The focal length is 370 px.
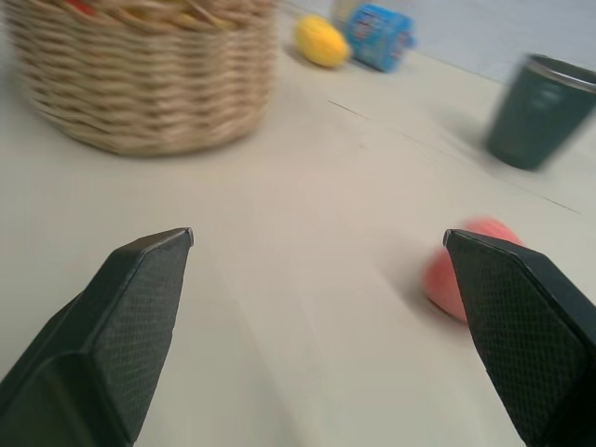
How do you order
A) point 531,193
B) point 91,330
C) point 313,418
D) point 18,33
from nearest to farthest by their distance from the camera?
1. point 91,330
2. point 313,418
3. point 18,33
4. point 531,193

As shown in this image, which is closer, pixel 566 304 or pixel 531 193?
pixel 566 304

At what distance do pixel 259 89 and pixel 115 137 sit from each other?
4.30 inches

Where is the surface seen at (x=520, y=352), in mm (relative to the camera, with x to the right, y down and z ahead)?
(43, 24, 69)

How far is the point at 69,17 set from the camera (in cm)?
19.8

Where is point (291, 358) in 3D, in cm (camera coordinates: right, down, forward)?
(-0.1, 6.2, 16.9)

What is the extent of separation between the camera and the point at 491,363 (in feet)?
0.259

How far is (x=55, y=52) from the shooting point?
0.702 feet

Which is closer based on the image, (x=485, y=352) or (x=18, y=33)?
(x=485, y=352)

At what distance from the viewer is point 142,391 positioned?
0.069 m

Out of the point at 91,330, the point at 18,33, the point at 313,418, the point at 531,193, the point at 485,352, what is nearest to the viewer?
the point at 91,330

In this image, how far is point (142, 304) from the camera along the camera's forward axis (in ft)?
0.228

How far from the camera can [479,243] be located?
0.281 feet

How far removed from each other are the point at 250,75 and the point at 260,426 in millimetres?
220

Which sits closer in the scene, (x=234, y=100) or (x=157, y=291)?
(x=157, y=291)

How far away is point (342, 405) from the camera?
0.511 feet

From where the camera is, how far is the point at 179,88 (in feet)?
0.751

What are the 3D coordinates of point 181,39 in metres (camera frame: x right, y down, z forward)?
(-0.066, -0.107, 0.215)

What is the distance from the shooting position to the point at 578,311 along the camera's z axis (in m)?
0.060

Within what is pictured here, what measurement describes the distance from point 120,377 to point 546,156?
0.414 m

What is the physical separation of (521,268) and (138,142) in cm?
23.5

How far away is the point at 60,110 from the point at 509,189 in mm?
363

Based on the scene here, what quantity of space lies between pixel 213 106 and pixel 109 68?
0.065 m
